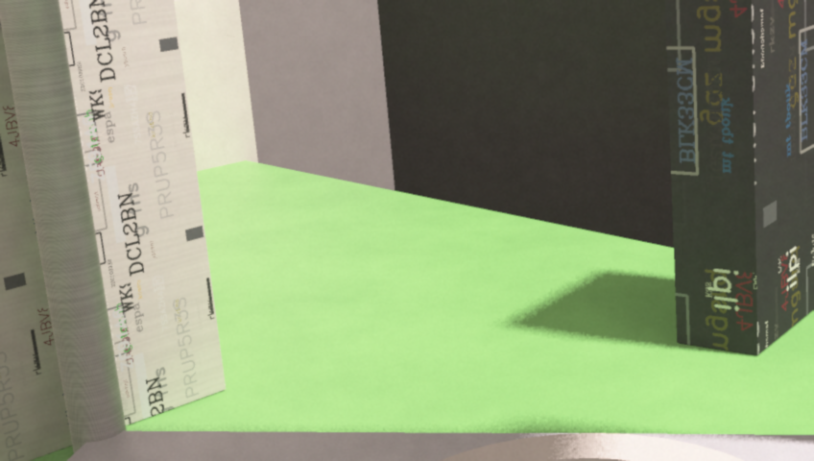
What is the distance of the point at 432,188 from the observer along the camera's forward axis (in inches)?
46.04

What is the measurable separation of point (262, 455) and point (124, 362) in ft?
0.318

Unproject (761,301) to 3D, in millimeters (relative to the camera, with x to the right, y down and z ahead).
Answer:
(154, 31, 538)

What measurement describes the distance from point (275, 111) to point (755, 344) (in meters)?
3.303

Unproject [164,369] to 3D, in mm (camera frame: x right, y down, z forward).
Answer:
(-105, 60, 535)

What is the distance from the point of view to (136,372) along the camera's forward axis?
52.6 centimetres

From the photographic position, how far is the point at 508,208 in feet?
3.571

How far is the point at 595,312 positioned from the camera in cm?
61.6

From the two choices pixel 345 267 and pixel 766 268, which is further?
pixel 345 267

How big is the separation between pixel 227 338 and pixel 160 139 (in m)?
0.143

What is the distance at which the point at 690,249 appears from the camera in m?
0.547

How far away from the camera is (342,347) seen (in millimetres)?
599

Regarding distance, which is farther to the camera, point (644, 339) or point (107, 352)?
point (644, 339)

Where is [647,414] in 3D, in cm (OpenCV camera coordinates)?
(9.5, 7.3, 49.2)

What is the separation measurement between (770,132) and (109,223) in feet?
0.920

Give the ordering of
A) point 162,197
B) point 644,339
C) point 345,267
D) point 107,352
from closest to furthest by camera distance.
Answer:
1. point 107,352
2. point 162,197
3. point 644,339
4. point 345,267

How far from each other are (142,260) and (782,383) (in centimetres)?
27.1

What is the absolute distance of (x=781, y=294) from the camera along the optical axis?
556 millimetres

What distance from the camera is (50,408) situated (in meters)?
0.503

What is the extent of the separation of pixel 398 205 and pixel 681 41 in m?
0.375

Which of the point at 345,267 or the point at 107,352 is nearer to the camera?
the point at 107,352

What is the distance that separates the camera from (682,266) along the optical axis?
21.73 inches

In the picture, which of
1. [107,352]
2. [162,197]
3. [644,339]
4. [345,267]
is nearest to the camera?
[107,352]
